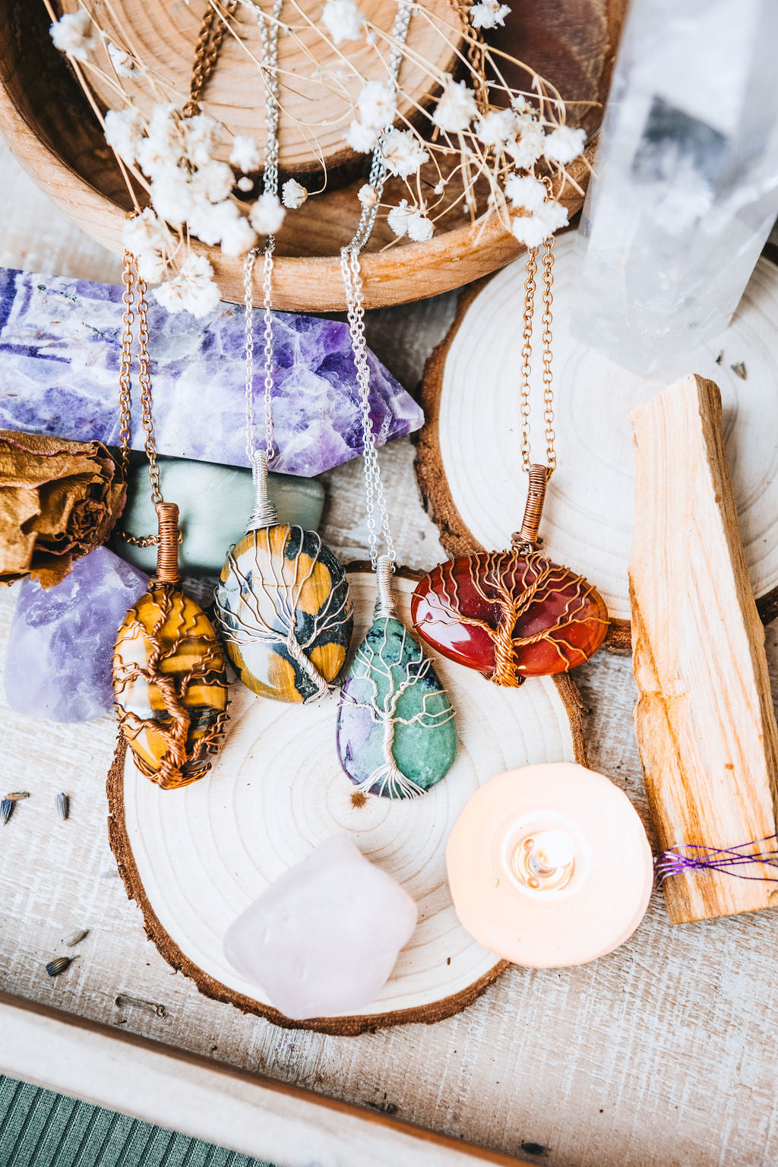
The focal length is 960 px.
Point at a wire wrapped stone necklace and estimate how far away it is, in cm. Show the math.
Location: (165, 620)
Edges: (128, 251), (178, 783)
Apparent size = √((178 - 128)² + (783 - 251)²) = 534 px
Actual size ≈ 10.6 cm
Distance from the camera = focal length · actual size / apparent size = 960 · 10.6 / 534 = 19.1 cm
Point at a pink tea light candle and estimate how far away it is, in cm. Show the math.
Location: (548, 864)
Edges: (469, 799), (630, 933)
Apparent size = √((630 - 469)² + (933 - 799)²) = 209 px
Actual size ≈ 4.0 cm
Distance from the camera = focal length · actual size / apparent size = 960 · 4.0 / 209 = 18.4 cm
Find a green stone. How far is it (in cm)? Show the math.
Location: (209, 509)
Edges: (120, 520), (324, 495)
Apparent size = √((324 - 120)² + (520 - 495)²) = 206 px
Actual size ≈ 4.4 cm
Distance from the camera = focal length · actual size / apparent size = 960 · 4.4 / 206 = 20.5 cm
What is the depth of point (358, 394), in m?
0.205
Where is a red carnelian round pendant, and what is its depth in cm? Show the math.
Location: (509, 614)
Edges: (411, 602), (607, 628)
Apparent size = √((607 - 411)² + (628 - 602)²) = 198 px
Actual size ≈ 4.0 cm
Distance from the camera = focal length · actual size / apparent size = 960 · 4.0 / 198 = 19.4 cm
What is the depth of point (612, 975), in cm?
19.9
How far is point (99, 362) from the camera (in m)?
0.202
